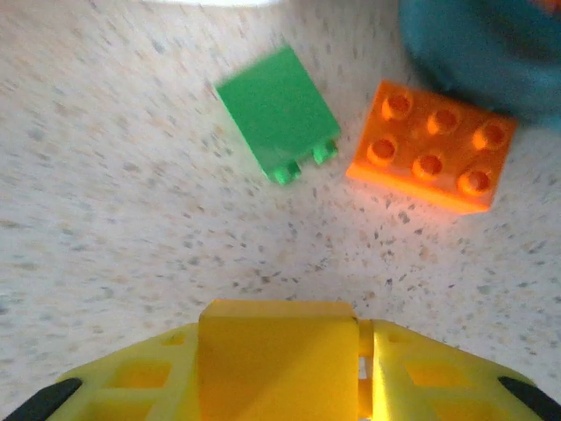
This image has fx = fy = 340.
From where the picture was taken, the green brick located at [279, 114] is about 12.2 centimetres away.
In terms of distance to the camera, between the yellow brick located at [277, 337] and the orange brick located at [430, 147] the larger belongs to the orange brick.
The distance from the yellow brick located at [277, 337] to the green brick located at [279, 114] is 7.7 centimetres.
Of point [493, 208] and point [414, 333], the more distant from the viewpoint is point [493, 208].
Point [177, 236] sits 13.7 centimetres from the camera.
